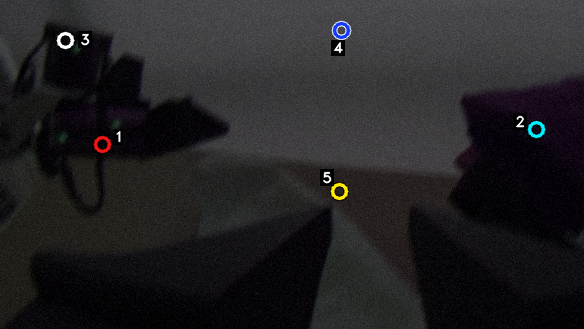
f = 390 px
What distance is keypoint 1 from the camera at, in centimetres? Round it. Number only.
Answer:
35
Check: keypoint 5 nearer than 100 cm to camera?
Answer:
yes
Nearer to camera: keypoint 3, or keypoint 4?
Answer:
keypoint 3
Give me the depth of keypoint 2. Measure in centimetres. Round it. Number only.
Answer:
23
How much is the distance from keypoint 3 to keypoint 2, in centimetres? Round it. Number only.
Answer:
39
